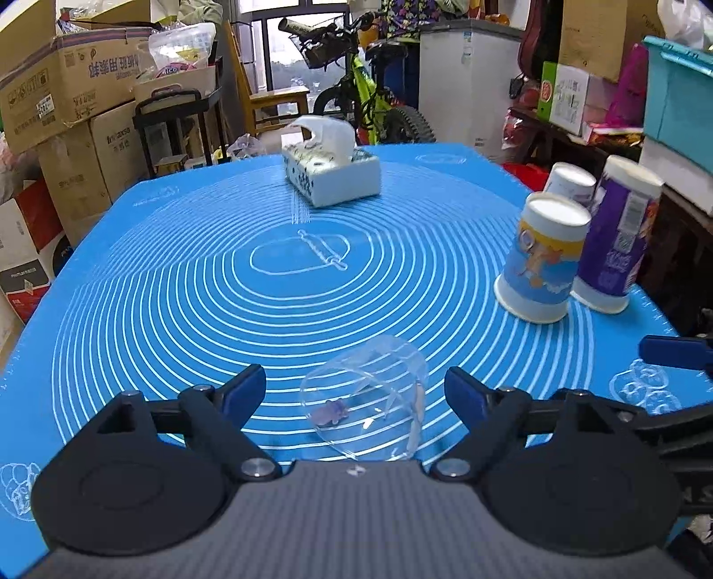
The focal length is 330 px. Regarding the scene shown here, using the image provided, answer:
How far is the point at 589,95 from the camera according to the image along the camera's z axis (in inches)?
25.74

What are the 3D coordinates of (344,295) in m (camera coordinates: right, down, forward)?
(-0.011, 0.003, 0.265)

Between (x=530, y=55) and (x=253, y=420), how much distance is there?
4.465ft

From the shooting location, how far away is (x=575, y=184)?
26.8 centimetres

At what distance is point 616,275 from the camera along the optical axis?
217 mm

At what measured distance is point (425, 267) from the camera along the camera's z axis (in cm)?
29.1

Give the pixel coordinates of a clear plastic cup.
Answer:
(366,397)

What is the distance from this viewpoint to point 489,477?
5.4 centimetres

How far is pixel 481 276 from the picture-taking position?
279 millimetres

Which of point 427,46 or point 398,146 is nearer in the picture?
point 398,146

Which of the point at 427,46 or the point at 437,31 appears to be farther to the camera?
the point at 427,46

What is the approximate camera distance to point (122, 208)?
43.9 centimetres

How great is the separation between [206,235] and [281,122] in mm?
2594

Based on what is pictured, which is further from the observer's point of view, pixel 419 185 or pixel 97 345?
pixel 419 185

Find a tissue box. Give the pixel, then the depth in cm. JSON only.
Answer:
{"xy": [332, 174], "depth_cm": 36.0}

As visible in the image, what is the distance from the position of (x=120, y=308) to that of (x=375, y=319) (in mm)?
238

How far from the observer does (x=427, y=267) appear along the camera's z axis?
0.953ft

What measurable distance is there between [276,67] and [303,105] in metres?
1.320

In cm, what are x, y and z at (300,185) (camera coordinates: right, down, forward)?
(-7.2, -13.4, 39.8)

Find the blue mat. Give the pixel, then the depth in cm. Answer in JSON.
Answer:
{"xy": [268, 312], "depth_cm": 25.3}
